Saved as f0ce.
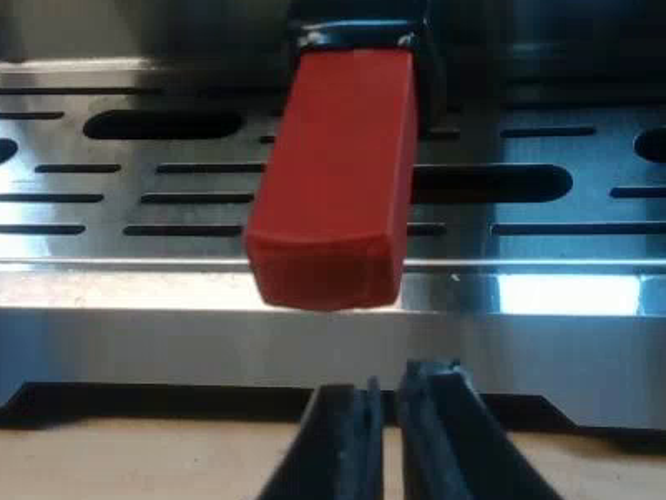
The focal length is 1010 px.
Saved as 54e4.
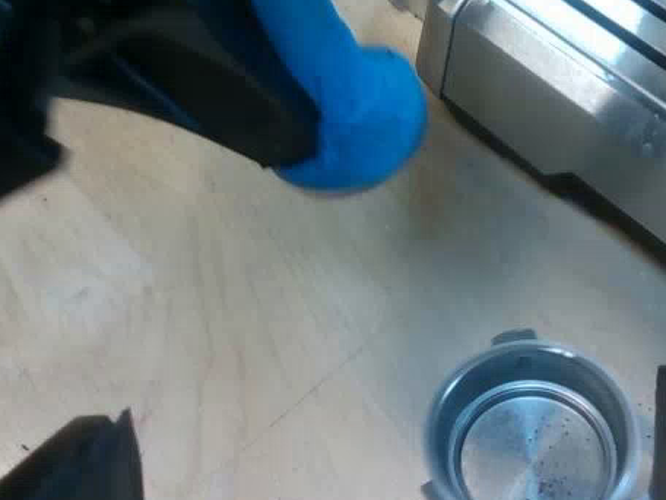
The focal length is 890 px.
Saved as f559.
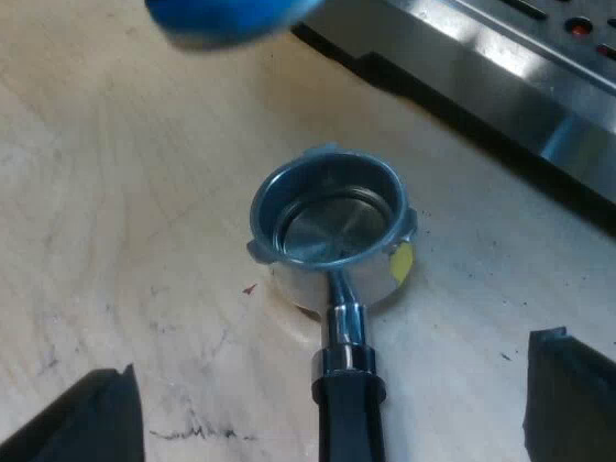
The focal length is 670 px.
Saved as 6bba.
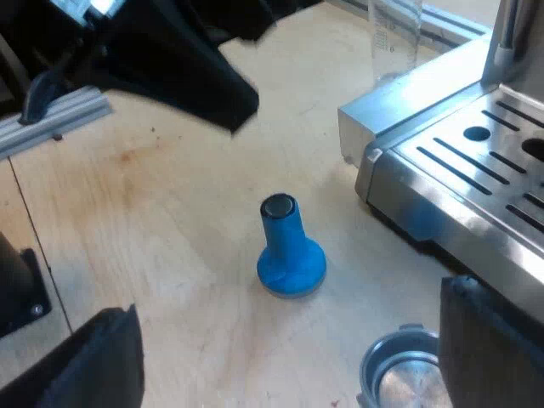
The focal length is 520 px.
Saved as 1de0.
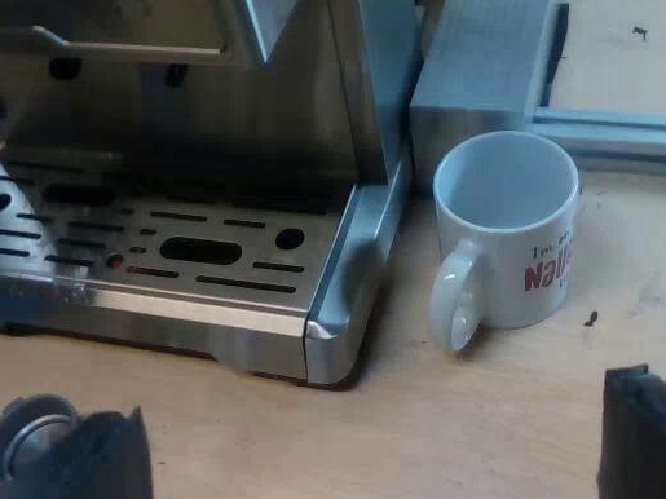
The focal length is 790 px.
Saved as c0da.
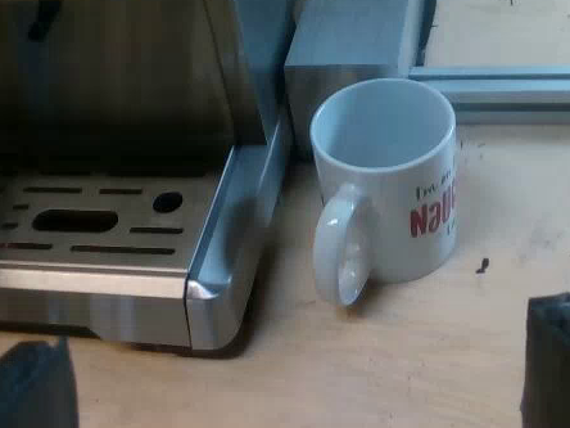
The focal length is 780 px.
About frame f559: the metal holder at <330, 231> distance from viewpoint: 11 in.
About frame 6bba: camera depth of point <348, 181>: 18 in.
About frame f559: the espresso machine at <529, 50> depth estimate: 10 in.
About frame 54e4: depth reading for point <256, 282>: 13 in.
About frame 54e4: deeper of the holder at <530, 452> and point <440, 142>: Point <440, 142>.
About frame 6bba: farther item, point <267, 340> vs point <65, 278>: Point <65, 278>.
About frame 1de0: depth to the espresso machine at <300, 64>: 19 in.
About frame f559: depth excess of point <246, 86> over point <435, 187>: 2 in.
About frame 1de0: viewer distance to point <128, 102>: 21 in.
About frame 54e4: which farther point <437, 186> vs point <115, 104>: Point <437, 186>.
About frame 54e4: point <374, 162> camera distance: 10 in.
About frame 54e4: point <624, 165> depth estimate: 11 in.
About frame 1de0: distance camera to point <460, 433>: 18 in.
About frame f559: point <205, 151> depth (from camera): 13 in.
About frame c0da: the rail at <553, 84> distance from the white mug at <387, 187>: 8 in.
